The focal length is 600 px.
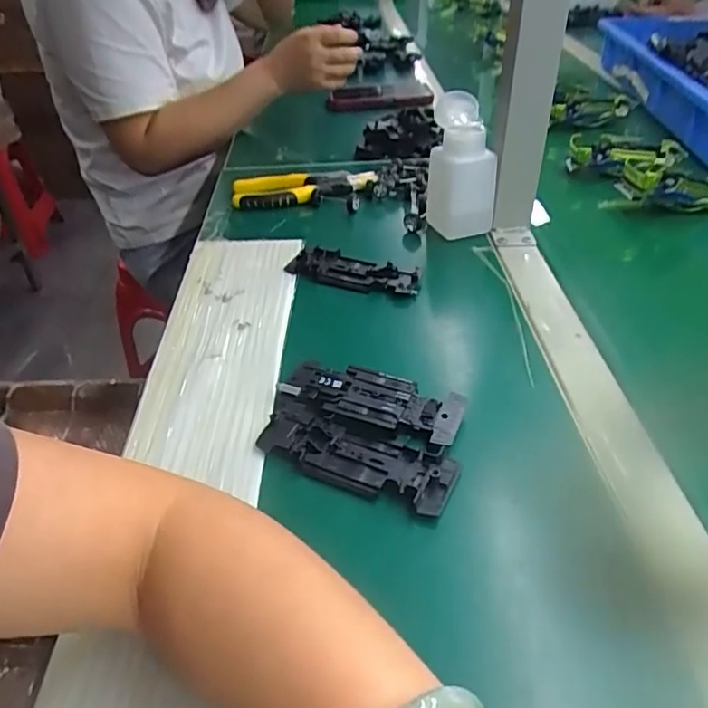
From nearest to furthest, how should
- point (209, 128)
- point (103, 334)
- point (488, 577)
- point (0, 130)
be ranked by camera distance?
point (488, 577)
point (209, 128)
point (0, 130)
point (103, 334)

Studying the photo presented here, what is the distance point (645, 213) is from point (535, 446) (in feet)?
0.990

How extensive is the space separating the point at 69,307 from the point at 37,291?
0.126 m

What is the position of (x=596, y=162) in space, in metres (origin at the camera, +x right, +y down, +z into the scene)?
(0.291, -0.230, 0.715)

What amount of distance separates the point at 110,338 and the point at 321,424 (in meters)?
1.739

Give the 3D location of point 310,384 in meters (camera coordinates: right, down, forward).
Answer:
(-0.031, 0.021, 0.416)

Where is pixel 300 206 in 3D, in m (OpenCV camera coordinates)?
(-0.062, -0.170, 0.687)

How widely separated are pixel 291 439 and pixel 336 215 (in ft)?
1.184

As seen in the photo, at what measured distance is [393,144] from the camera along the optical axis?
0.809 meters

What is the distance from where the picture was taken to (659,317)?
680mm

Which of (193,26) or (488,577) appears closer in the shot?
(488,577)

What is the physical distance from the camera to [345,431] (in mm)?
391

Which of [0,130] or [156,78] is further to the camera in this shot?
[0,130]

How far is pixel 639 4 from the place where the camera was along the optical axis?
1127mm

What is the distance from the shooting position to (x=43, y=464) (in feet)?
0.807

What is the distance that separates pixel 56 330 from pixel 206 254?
1.654 meters

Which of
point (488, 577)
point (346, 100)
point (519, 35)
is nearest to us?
point (519, 35)

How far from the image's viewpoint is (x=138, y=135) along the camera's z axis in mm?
870

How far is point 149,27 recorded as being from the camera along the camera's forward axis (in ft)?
2.701

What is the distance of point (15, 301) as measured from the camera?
78.51 inches

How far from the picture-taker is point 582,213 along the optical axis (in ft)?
2.430

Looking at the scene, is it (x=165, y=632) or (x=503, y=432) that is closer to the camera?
(x=165, y=632)

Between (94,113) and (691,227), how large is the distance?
784 mm
